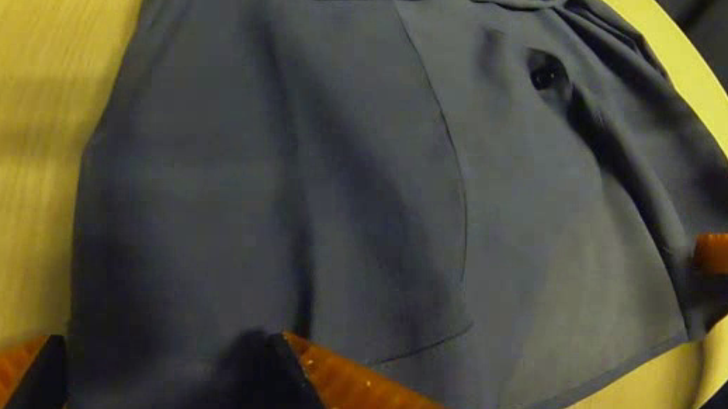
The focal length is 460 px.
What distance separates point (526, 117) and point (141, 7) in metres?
0.24

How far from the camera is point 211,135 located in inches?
7.29

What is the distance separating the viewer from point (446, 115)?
239mm

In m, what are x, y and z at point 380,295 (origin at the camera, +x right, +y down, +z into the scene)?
(0.008, 0.041, 0.178)

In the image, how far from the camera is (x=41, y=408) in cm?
9.0

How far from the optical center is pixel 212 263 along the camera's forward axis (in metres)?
0.16

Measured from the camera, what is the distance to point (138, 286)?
0.465 ft

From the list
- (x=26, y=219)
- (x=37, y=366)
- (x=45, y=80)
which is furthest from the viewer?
(x=45, y=80)

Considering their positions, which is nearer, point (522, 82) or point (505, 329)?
point (505, 329)

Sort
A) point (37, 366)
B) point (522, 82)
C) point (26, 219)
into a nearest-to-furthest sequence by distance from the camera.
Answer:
point (37, 366) → point (26, 219) → point (522, 82)

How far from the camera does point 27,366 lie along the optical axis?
0.314 ft

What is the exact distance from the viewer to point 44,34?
0.18 metres

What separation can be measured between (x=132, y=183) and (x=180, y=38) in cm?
10.4

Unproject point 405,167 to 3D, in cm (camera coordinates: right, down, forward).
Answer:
(2.0, -1.9, 21.2)

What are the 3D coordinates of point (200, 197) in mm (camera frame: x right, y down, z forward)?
(-64, -3, 169)

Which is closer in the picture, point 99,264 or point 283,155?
point 99,264

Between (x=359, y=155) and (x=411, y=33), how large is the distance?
0.381 feet

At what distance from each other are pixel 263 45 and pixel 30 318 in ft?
0.62

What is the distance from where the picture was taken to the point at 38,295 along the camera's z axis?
128 millimetres

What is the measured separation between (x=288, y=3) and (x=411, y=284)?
0.635ft

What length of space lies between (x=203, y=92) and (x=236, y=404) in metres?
0.15

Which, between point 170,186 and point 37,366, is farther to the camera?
point 170,186

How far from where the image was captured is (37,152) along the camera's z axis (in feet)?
0.50
